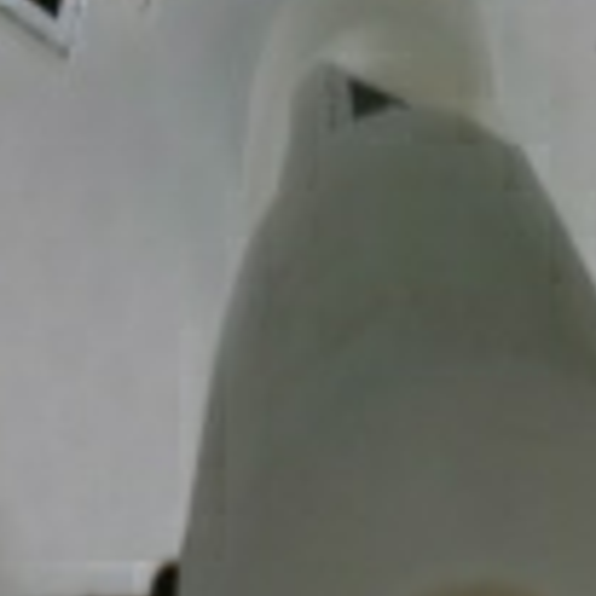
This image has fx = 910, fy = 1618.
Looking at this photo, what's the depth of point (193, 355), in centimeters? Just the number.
16.8
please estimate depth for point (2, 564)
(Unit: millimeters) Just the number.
178
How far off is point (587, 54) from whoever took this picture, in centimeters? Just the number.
15.1
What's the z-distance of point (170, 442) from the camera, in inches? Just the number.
6.8
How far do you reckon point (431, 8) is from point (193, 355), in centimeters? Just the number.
5.6
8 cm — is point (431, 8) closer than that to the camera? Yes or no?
no
